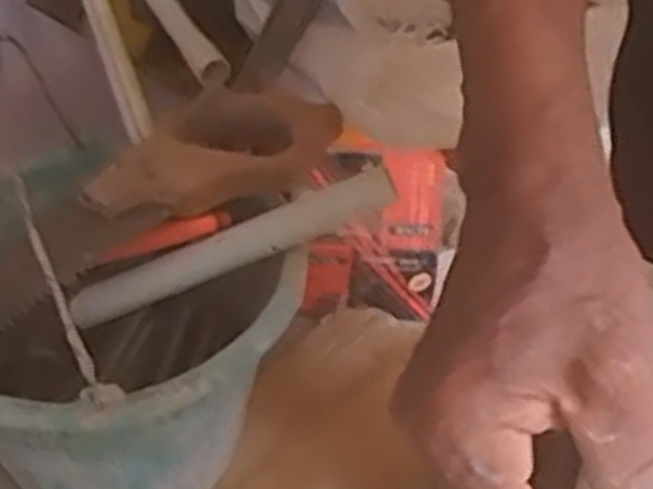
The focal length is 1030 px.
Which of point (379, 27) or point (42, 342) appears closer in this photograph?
point (42, 342)

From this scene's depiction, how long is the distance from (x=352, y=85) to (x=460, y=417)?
0.397 metres

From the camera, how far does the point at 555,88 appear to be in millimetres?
325

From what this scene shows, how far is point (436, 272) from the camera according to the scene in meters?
0.819

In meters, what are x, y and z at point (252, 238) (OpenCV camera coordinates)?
(-0.047, -0.004, 0.643)

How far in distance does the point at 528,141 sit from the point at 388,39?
1.237ft

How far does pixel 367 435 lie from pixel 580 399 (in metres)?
0.441

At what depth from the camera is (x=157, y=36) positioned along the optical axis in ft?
3.346

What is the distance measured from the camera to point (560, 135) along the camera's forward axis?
12.69 inches

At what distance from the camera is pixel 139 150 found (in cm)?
66.4

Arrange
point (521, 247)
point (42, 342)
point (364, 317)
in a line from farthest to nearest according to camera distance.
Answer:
point (364, 317)
point (42, 342)
point (521, 247)

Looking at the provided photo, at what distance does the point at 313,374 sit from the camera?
2.589ft

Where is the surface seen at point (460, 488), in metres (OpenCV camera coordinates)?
(0.038, 0.071, 0.304)

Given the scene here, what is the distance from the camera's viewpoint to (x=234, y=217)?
66.2 cm

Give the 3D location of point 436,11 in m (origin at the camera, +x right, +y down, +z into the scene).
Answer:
(0.072, -0.155, 0.695)

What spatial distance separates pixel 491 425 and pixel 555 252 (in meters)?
0.054

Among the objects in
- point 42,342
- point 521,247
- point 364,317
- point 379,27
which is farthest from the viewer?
point 364,317

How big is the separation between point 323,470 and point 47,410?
232 millimetres

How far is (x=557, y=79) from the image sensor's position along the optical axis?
0.326 meters

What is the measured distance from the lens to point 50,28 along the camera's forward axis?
1.026m

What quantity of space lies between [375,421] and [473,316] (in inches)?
17.21
